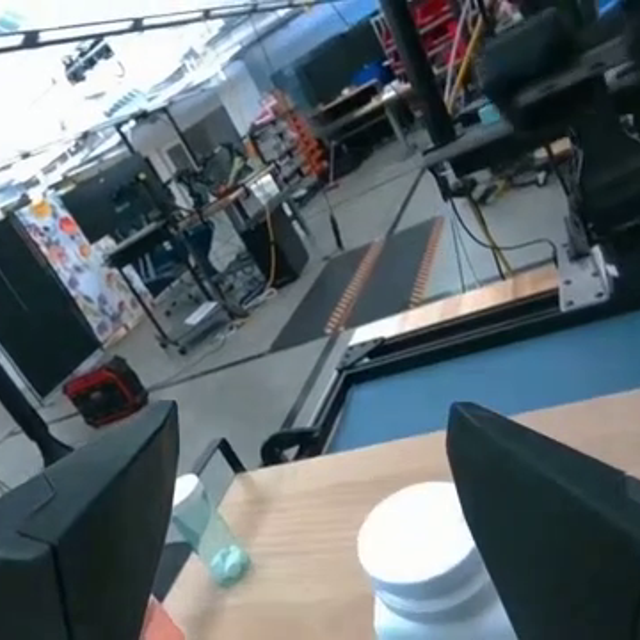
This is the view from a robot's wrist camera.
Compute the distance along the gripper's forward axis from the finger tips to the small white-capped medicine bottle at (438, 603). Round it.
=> 5 cm
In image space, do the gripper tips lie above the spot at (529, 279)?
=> no
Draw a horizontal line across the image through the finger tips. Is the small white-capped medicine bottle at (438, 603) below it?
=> yes
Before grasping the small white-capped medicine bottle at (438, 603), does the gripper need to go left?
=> no
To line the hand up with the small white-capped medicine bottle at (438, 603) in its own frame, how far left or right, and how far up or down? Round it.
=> right 5 cm and down 10 cm
